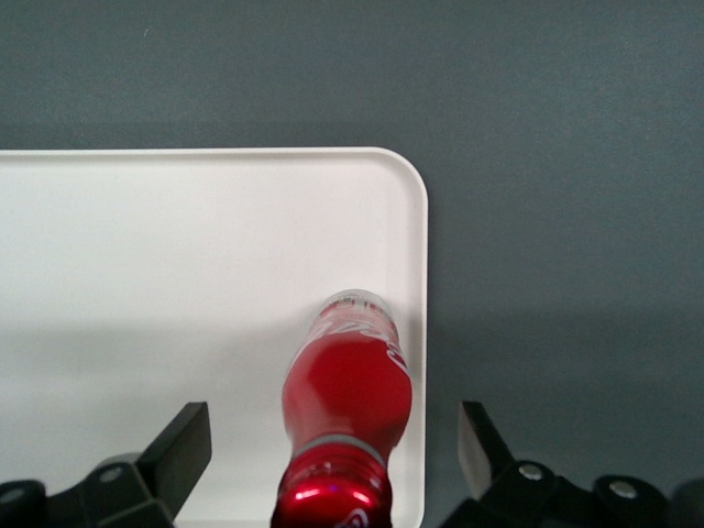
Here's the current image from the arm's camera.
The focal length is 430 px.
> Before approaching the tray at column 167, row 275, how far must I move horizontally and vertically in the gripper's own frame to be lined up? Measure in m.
0.114 m to the left; 0.030 m up
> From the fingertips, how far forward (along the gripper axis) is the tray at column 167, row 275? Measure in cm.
12.4 cm
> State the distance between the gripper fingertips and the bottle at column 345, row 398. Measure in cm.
2.2 cm
